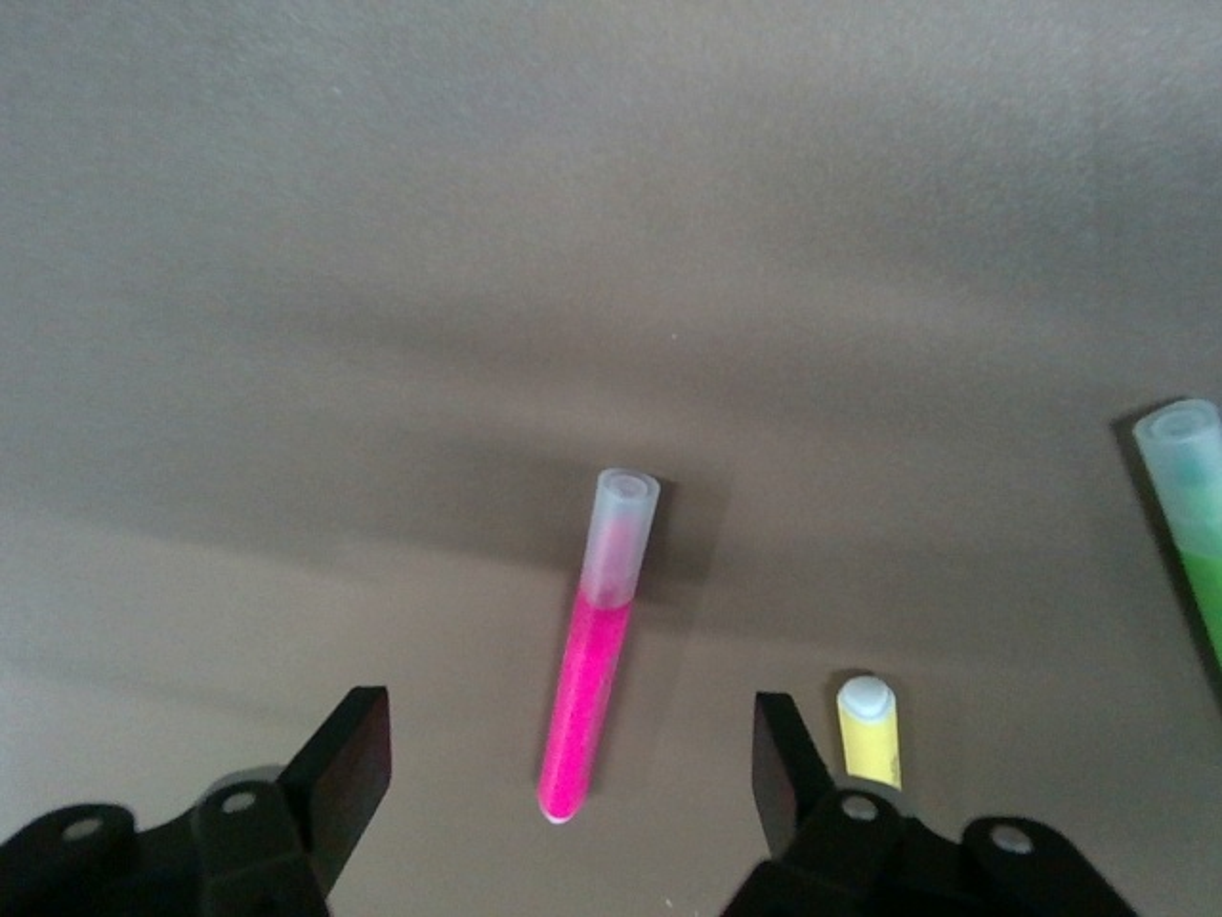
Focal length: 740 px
What's the grasp width for the pink marker? In centimetres, please. -> 1.6
Estimate the distance from the camera to the pink marker. In centimetres, please. -> 21.2
